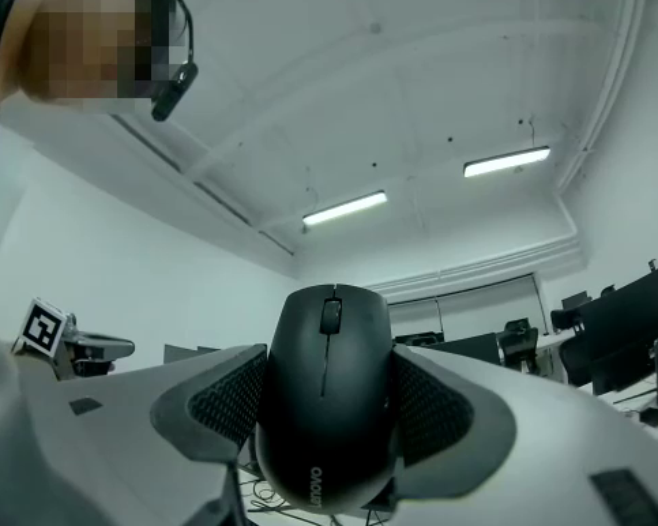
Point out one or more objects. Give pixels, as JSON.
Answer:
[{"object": "mouse", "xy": [327, 397]}]

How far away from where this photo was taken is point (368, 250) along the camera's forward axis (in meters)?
3.838

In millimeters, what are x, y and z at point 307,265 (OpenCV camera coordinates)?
(-468, 48, 4411)

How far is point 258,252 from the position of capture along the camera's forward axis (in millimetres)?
3553

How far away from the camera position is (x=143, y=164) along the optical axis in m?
1.867

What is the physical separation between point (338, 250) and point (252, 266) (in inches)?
67.46

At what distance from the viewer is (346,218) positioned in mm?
3727

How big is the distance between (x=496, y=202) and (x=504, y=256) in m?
1.048

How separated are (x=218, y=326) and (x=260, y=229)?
5.949ft

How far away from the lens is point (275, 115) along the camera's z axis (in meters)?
1.768

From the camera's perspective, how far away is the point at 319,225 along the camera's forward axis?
3.930m

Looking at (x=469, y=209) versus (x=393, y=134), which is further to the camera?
(x=469, y=209)

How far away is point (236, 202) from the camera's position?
322.0 cm

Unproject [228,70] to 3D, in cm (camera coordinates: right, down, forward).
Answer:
(-100.1, -186.8, 139.6)

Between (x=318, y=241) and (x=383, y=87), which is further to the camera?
(x=318, y=241)

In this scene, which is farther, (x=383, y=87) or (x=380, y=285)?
(x=380, y=285)

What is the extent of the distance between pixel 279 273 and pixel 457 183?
3522 mm

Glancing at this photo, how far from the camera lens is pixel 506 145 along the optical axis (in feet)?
6.662
